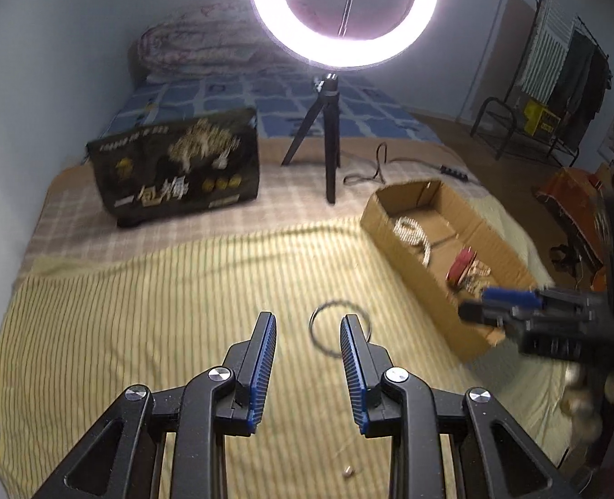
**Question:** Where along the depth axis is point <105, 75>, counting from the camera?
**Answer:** It's roughly 55.7 centimetres from the lens.

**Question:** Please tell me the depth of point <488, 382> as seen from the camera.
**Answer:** 27.3 centimetres.

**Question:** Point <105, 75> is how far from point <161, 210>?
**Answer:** Roughly 64.8 centimetres.

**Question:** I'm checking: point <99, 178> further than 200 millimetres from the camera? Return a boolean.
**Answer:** true

